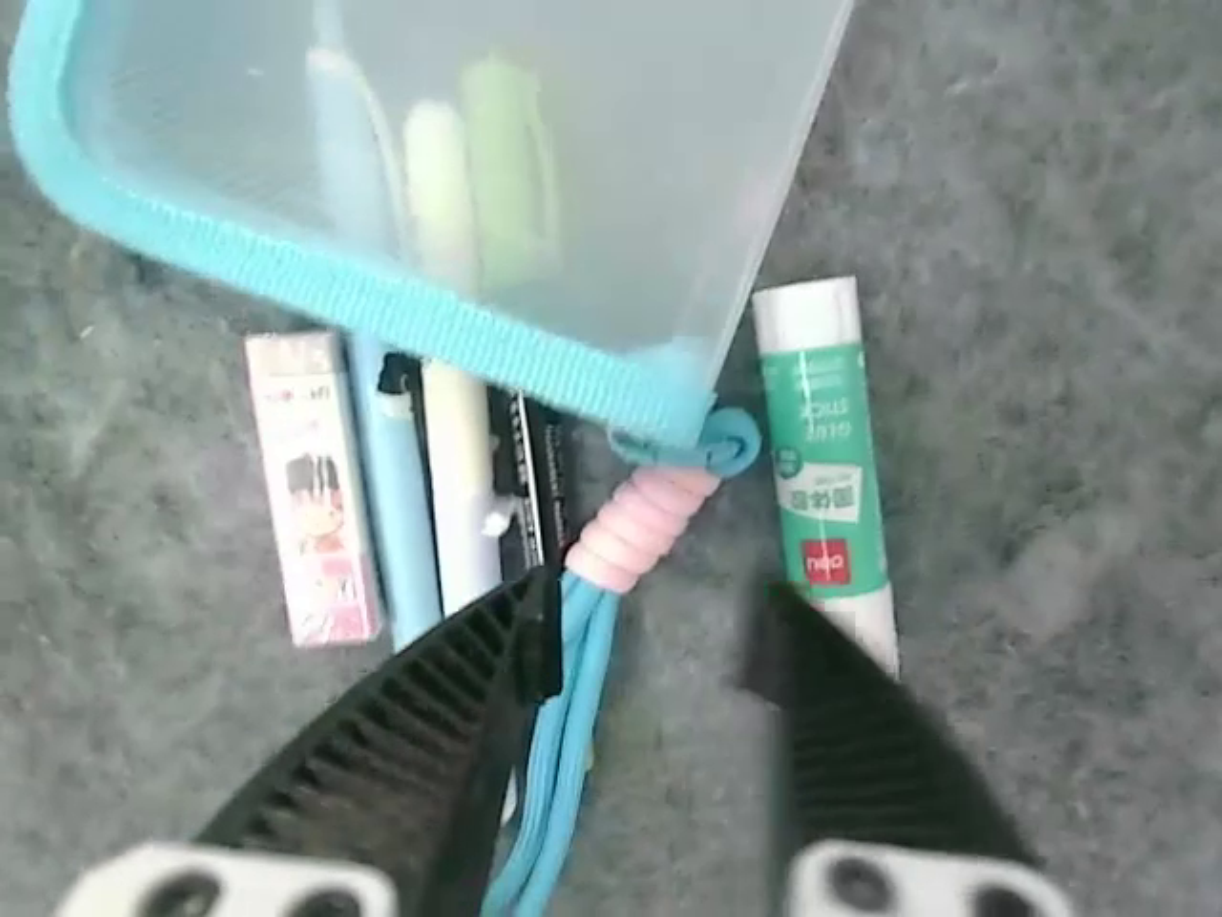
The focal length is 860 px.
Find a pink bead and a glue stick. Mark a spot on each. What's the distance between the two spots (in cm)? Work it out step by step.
Pink bead: pixel (640, 526), depth ≈ 17.0 cm
Glue stick: pixel (825, 461), depth ≈ 17.1 cm
Offset across the image ≈ 3.9 cm
Depth offset = 17.1 - 17.0 = 0.1 cm
Straight-line distance = √(offset across the image² + depth offset²) = √(3.9² + 0.1²) = 3.9 cm
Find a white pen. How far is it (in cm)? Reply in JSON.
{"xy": [461, 480], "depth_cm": 17.5}
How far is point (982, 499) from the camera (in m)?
0.182
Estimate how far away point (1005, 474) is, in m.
0.182
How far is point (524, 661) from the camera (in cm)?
11.7
